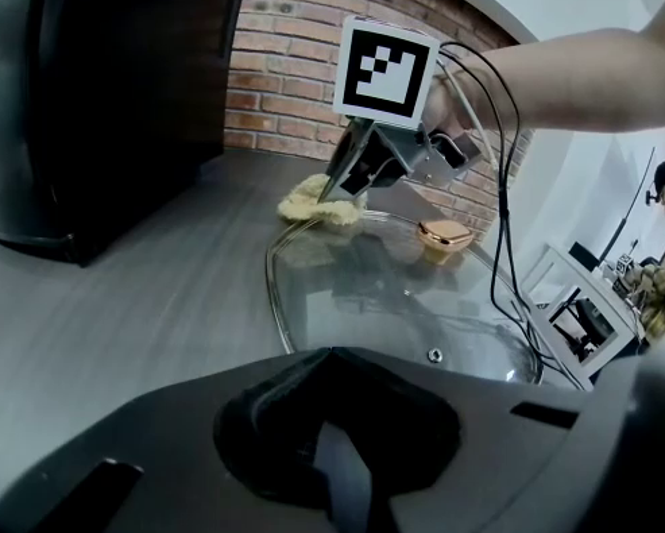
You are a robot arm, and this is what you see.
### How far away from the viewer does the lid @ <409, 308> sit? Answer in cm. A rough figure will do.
Estimated at 18 cm.

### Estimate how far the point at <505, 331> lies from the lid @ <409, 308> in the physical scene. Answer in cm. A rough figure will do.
The distance is about 12 cm.

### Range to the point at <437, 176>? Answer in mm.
The camera is 180 mm from the point at <437, 176>.

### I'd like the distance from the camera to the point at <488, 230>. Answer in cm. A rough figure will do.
Roughly 87 cm from the viewpoint.

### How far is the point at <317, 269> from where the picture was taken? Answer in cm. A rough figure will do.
Close to 19 cm.

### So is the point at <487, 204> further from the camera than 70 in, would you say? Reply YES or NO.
NO.

